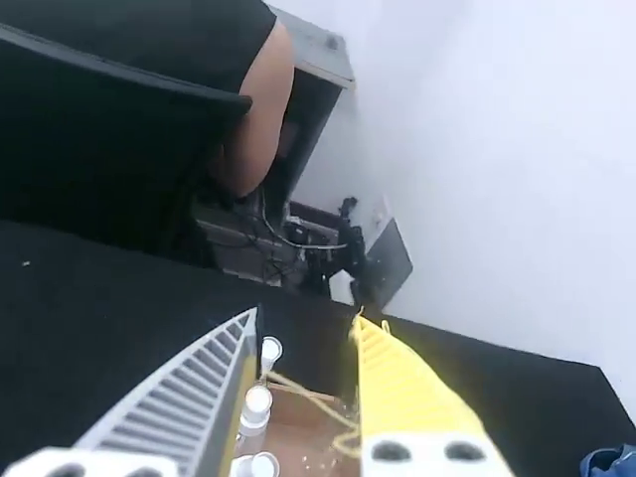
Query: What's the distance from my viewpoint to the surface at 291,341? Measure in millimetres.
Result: Estimated at 539 millimetres.
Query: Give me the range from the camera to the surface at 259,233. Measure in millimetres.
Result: Estimated at 1863 millimetres.
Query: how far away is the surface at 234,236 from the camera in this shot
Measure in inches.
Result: Around 70.8 inches.
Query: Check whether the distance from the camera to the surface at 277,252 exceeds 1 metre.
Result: Yes.
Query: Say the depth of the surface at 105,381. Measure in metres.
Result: It's roughly 0.416 metres from the lens.
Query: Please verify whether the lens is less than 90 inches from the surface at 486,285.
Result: Yes.
